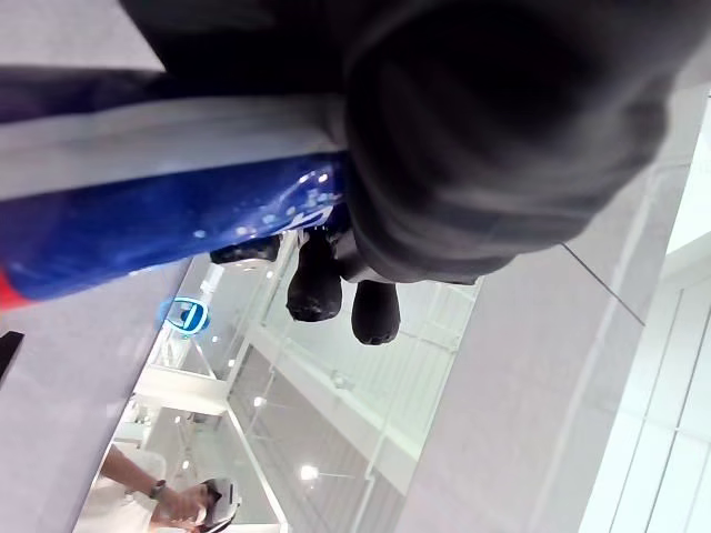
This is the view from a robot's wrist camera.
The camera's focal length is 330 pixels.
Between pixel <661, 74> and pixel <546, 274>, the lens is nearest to pixel <661, 74>.
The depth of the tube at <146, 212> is 62mm.
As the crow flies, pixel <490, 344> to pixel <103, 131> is 980mm.
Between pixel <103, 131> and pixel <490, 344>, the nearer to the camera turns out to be pixel <103, 131>.
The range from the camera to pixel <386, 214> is 71mm.
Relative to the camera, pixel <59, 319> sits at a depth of 378mm.
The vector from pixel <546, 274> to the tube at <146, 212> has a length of 1121mm.
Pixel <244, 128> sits 67mm from the camera.
